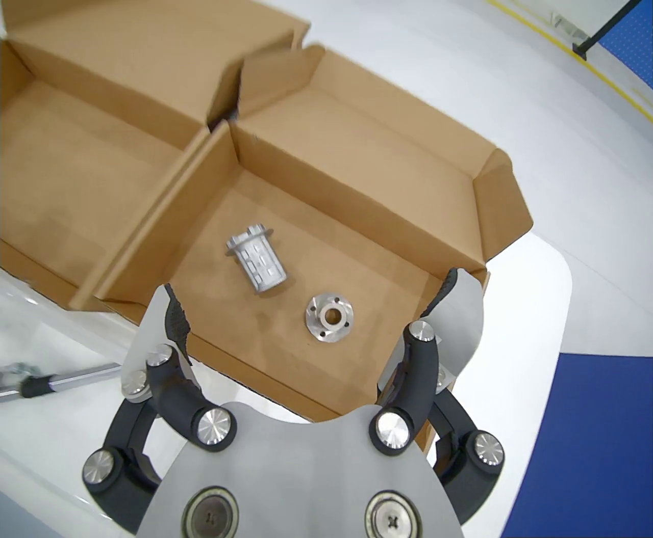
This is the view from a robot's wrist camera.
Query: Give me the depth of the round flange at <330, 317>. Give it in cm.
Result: 27.8 cm
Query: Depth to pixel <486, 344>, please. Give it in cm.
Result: 32.6 cm
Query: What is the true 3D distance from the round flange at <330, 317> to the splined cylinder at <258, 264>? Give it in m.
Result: 0.100 m
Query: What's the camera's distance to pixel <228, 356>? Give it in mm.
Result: 253 mm
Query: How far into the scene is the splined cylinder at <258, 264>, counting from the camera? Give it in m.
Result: 0.245 m
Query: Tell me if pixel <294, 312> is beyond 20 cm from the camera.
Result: yes
